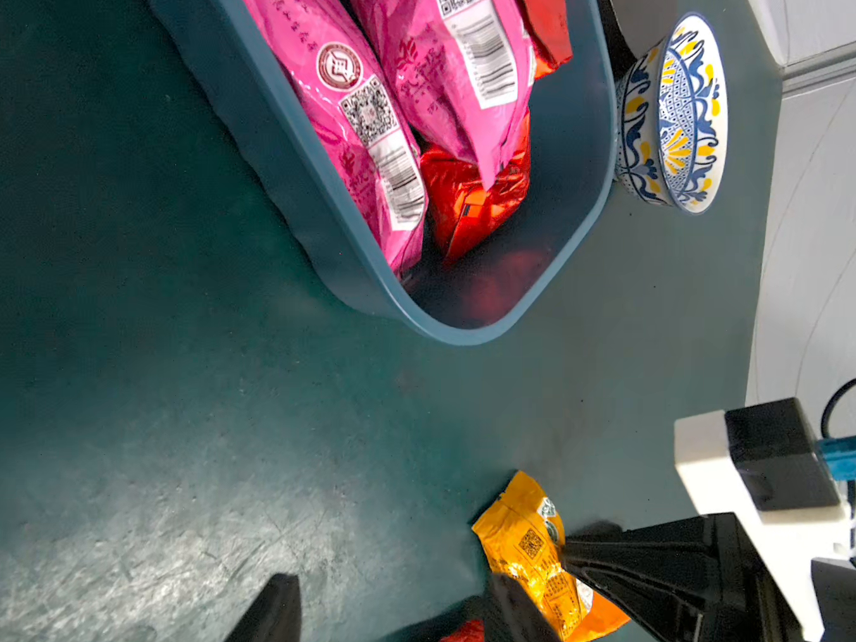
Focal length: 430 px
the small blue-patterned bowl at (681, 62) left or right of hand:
Right.
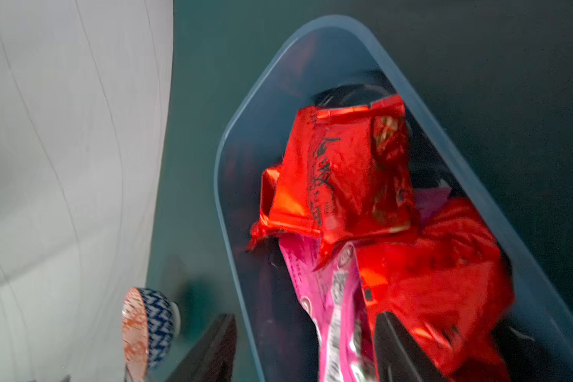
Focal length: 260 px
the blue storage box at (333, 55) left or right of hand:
Right.
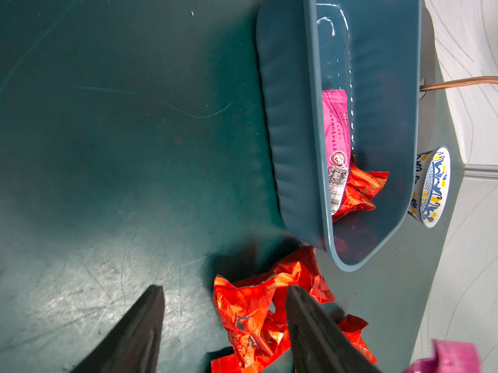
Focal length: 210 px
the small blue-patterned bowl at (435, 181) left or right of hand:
Right.
